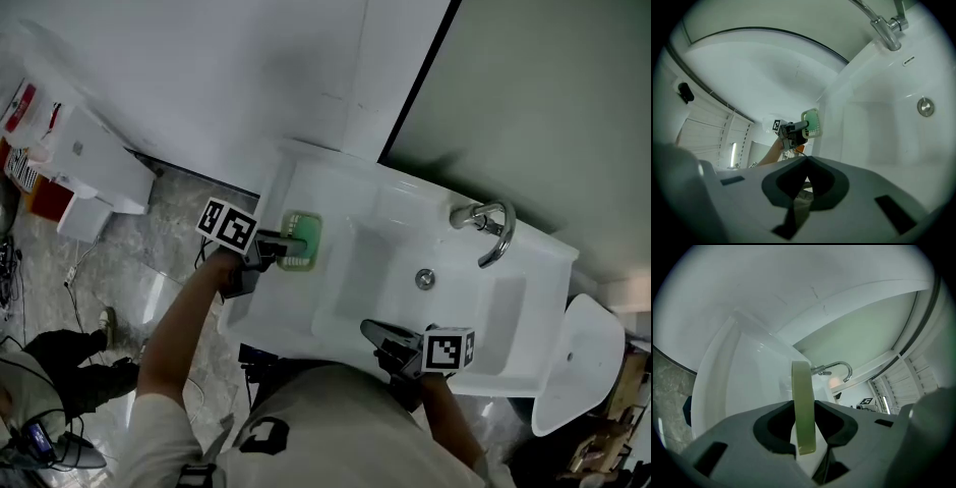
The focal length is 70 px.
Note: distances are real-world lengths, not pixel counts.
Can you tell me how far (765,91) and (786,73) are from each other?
352 millimetres

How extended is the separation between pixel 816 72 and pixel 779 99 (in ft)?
1.64

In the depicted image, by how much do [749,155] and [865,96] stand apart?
6007mm

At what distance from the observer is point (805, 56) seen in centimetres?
25.4

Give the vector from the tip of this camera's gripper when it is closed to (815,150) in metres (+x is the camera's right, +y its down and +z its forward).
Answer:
(0.065, 0.114, 0.276)

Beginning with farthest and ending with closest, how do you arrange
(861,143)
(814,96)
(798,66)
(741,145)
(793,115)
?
(741,145)
(793,115)
(814,96)
(798,66)
(861,143)

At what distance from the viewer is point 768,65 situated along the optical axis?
329mm

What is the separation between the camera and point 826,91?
402mm

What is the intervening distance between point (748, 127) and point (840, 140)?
5285 millimetres

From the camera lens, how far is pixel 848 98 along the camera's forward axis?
0.953 feet

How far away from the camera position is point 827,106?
1.370 feet

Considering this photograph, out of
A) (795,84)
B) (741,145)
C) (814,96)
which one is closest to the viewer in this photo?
(795,84)

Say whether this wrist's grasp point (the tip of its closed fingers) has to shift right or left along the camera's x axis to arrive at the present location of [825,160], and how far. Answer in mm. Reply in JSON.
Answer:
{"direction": "right", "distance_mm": 33}

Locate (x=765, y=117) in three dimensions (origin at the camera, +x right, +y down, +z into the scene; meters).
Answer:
(-0.908, -0.078, 1.486)

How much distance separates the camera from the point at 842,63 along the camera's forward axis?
1.080 ft

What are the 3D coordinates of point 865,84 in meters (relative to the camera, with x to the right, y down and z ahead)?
(0.235, -0.142, 0.209)

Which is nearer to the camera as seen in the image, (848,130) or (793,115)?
(848,130)

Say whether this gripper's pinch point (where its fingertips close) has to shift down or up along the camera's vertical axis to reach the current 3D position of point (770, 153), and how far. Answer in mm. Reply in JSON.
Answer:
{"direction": "down", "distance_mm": 112}

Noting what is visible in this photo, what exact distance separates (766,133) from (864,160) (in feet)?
13.98

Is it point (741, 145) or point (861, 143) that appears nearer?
point (861, 143)

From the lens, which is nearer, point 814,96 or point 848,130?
point 848,130

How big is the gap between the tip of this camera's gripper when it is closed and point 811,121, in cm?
18.0

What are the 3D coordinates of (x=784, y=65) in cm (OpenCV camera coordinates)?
(-11.1, -29.4, 31.8)

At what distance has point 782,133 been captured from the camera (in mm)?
304

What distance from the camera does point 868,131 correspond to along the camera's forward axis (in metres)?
0.24

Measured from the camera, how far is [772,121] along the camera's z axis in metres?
1.48

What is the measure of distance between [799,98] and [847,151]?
0.52 meters
